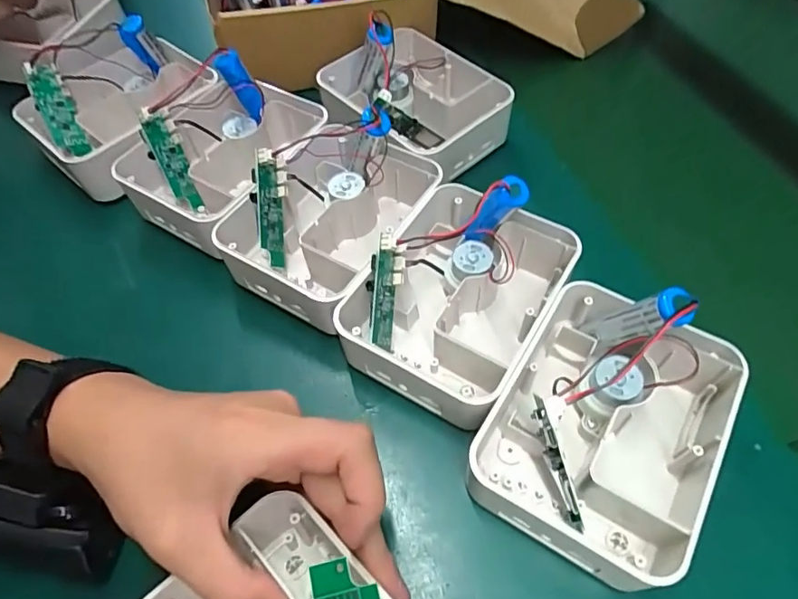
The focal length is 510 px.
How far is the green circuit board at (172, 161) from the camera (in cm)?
35.5
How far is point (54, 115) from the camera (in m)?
0.383
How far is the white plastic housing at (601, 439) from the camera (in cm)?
25.9
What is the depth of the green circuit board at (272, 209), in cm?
31.8
